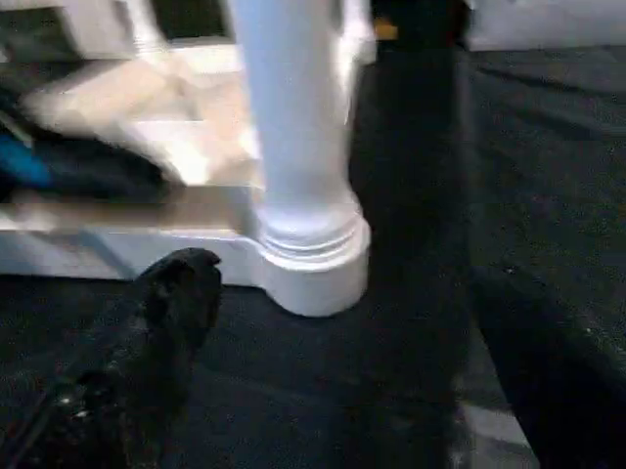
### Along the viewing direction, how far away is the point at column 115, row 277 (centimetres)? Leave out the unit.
23.8

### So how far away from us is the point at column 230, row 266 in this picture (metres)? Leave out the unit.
0.216

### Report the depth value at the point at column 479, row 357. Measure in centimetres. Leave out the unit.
16.8

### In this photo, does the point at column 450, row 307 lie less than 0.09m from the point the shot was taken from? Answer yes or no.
No

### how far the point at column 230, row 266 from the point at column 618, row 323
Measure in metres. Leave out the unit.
0.189

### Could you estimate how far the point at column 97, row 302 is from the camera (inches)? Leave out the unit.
8.8

